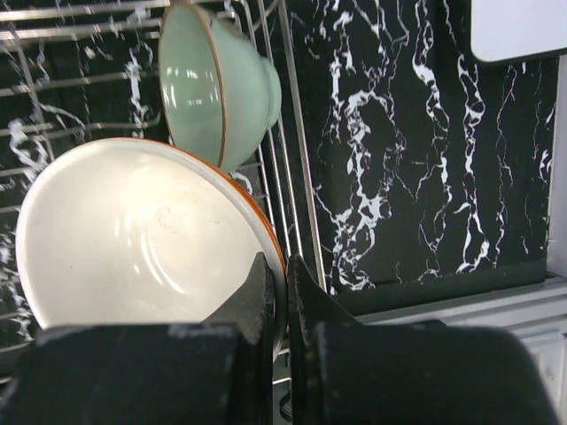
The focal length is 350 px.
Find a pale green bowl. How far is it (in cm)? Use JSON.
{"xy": [221, 90], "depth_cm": 19.1}
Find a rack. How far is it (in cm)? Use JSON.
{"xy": [28, 30], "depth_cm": 28.4}
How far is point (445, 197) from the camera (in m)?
0.40
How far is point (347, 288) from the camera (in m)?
0.39
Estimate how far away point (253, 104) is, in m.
0.22
